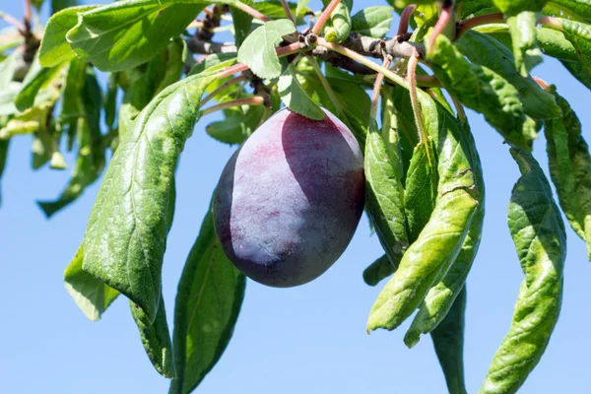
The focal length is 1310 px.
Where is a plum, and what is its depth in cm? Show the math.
Location: (290, 199)
Edge pixels: (254, 280), (327, 112)
Apparent size = √((327 − 254)² + (280 − 112)²) = 183 px
Actual size ≈ 5.0 cm
Depth = focal length × actual size ÷ apparent size = 1310 × 5.0 ÷ 183 = 35.8 cm
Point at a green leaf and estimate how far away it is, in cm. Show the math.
Location: (142, 197)
Edge pixels: (114, 288), (173, 85)
Apparent size = √((173 − 114)² + (288 − 85)²) = 211 px
Actual size ≈ 5.6 cm
Depth = focal length × actual size ÷ apparent size = 1310 × 5.6 ÷ 211 = 34.8 cm
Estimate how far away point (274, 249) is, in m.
0.358
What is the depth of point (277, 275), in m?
0.364
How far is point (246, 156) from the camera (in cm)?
36.7
